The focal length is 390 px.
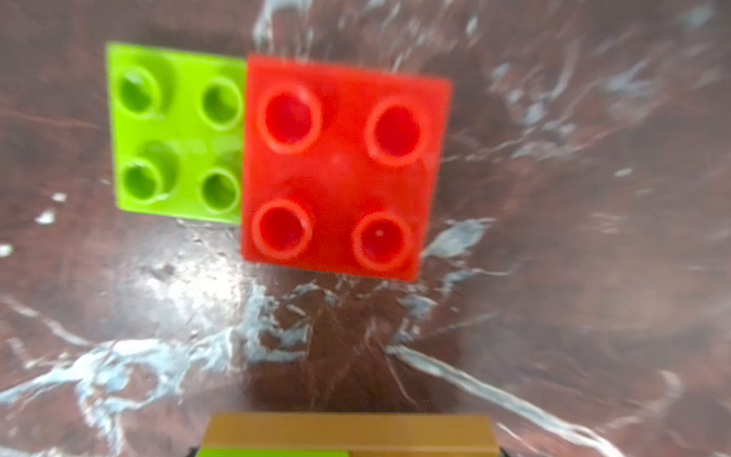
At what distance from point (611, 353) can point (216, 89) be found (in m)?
0.117

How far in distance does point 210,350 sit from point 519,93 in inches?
3.88

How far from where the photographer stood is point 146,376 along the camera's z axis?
106mm

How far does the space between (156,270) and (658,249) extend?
0.419 feet

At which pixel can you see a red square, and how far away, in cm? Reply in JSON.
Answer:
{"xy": [343, 164], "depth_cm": 6.3}

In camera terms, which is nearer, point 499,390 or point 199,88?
point 199,88

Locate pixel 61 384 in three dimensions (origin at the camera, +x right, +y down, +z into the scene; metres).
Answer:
(-0.088, 0.042, 0.106)

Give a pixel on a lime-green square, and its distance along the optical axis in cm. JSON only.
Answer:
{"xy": [175, 134], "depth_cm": 7.9}

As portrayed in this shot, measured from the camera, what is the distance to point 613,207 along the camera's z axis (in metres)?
0.099

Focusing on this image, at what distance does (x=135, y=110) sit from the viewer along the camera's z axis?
0.075 meters

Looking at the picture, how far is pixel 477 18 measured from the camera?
0.086m

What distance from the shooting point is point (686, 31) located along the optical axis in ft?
0.292

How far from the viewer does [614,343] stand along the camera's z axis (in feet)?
0.360

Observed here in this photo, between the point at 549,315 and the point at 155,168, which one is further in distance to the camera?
the point at 549,315

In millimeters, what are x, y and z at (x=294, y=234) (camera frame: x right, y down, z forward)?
(-12, 1, 65)

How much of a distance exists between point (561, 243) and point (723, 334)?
0.175ft

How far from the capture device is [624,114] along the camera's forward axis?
93 mm

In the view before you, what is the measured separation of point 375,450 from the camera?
81 millimetres
